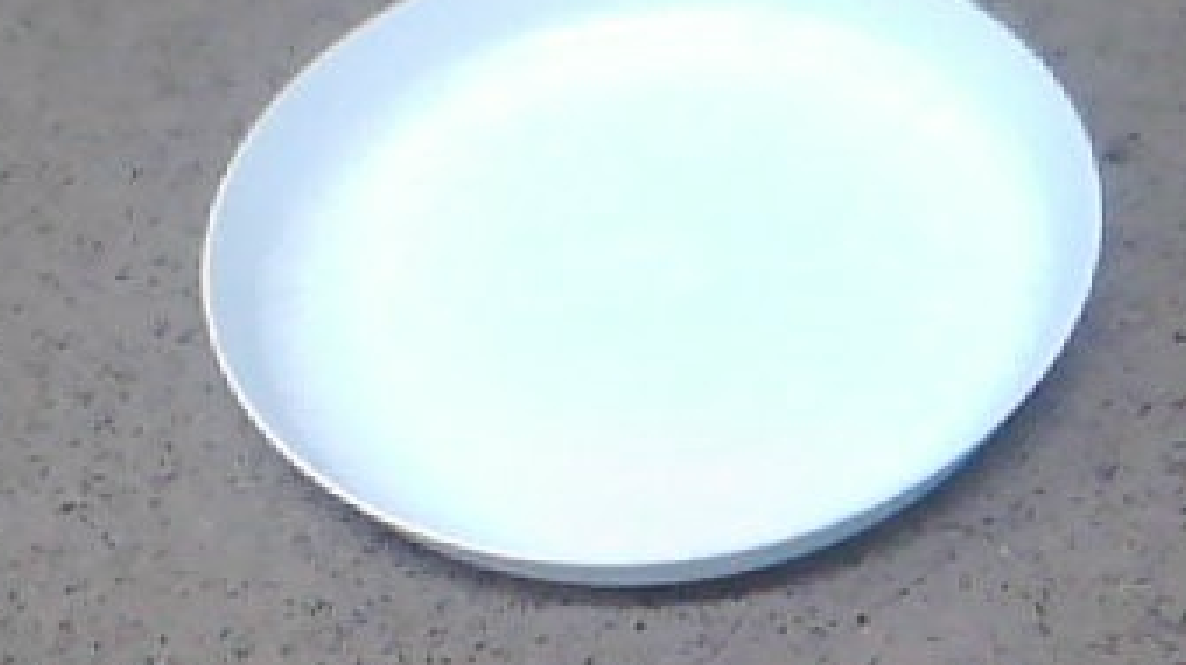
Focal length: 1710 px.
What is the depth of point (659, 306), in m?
0.367
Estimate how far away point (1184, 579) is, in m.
0.314
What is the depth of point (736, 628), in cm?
31.7
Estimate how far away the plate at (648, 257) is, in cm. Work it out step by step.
Actual size ~ 18.2 cm
Edges: (204, 257), (1096, 257)
Size in the image = 1096 - 204 = 892 px
Distance from the camera = focal length * actual size / size in the image = 1710 * 18.2 / 892 = 34.9 cm
